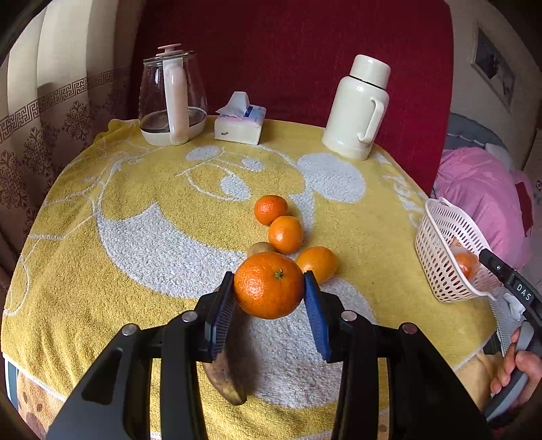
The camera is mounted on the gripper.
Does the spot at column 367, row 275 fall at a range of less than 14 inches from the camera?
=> Yes.
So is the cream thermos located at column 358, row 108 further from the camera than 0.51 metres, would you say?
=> No.
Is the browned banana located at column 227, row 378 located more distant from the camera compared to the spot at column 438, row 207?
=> No.
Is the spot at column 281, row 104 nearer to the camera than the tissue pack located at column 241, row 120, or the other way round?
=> The tissue pack located at column 241, row 120.
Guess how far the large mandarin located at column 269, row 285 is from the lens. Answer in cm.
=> 10.0 centimetres.
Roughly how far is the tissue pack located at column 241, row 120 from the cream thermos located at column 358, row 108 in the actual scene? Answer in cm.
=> 24.3 centimetres.
